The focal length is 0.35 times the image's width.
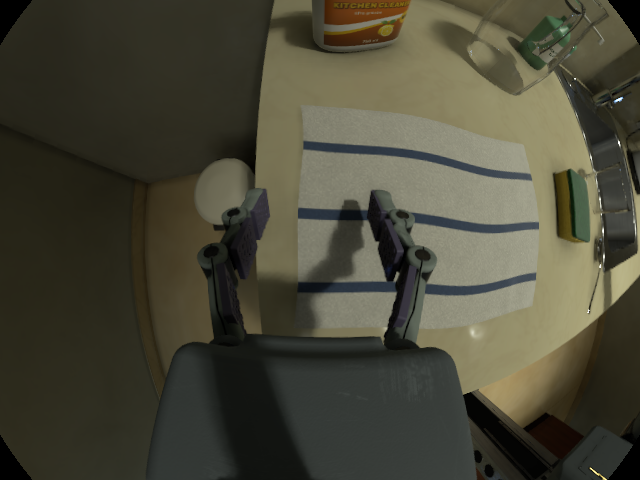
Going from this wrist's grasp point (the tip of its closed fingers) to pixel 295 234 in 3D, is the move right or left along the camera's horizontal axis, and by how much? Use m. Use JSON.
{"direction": "left", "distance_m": 0.019}

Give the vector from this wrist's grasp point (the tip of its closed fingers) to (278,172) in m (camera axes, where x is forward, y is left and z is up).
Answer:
(0.046, 0.034, 0.042)

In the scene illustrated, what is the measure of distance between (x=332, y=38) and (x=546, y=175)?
0.319 metres

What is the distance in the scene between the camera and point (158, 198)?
1.104 meters

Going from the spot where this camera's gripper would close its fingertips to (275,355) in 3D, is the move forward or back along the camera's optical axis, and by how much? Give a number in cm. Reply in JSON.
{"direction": "back", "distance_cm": 9.1}

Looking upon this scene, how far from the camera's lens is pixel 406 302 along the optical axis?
0.248ft

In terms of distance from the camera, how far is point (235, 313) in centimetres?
7.4

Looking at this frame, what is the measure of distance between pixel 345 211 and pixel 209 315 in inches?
46.08

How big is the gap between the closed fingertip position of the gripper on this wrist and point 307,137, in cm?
8.8

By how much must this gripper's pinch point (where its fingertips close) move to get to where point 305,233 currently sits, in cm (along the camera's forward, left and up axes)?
(4.2, 1.1, -1.1)

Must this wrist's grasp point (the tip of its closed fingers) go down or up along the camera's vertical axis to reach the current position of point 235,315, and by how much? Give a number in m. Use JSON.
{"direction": "down", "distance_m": 0.044}

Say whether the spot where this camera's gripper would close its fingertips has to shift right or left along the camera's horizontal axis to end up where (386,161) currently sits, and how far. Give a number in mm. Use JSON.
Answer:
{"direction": "right", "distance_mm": 60}

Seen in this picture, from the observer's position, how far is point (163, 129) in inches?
24.04

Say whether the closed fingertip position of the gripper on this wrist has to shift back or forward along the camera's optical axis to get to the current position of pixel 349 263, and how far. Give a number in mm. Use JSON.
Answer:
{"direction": "forward", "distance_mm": 42}

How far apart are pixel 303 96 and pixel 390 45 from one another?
0.140 m

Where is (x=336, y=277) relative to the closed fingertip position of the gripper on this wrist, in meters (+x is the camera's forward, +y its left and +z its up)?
(0.041, -0.014, -0.046)

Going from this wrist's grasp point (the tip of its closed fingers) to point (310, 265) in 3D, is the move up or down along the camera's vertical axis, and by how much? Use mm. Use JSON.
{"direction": "down", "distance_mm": 37}

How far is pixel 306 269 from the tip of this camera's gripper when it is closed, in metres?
0.058

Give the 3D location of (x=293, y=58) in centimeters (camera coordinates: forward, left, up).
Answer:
(19.1, 2.9, 19.9)

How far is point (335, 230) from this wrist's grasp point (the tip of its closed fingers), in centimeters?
4.6
